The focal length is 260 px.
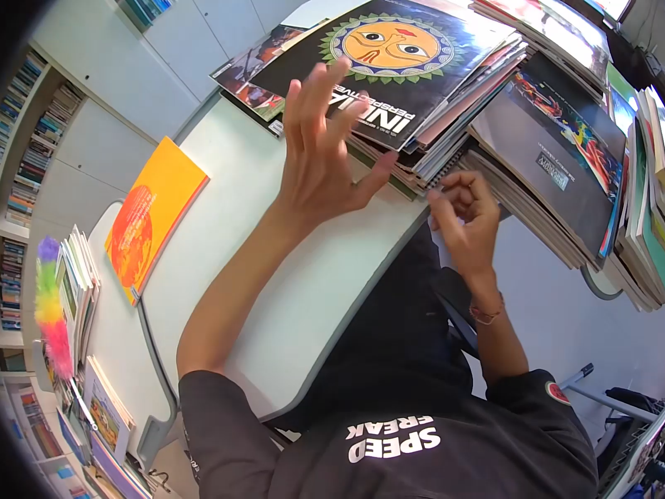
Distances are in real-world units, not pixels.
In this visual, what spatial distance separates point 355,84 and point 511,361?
0.42 metres

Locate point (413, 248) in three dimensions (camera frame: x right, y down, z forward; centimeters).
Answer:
(16.2, -0.2, 49.5)

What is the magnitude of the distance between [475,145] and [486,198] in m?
0.07

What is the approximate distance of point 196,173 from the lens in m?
0.39

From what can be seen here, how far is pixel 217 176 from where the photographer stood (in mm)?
378

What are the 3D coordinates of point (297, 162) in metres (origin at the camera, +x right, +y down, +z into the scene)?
(-0.035, -0.083, 0.233)

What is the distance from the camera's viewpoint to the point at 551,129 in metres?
0.21

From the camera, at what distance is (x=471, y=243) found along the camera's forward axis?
24.4 centimetres

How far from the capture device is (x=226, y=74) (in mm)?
413

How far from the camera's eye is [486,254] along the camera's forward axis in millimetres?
252

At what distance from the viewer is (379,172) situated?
0.24 m

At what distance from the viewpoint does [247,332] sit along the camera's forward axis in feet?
1.10

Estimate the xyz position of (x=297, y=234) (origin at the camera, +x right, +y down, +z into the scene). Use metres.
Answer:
(-0.039, -0.017, 0.281)

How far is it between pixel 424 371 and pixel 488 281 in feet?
1.04

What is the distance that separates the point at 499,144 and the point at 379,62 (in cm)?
16.3

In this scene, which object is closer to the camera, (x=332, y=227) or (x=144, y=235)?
(x=332, y=227)

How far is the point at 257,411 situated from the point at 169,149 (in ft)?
1.64

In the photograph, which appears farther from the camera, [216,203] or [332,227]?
[216,203]

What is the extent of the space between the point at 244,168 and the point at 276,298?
204mm

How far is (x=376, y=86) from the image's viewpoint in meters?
0.21
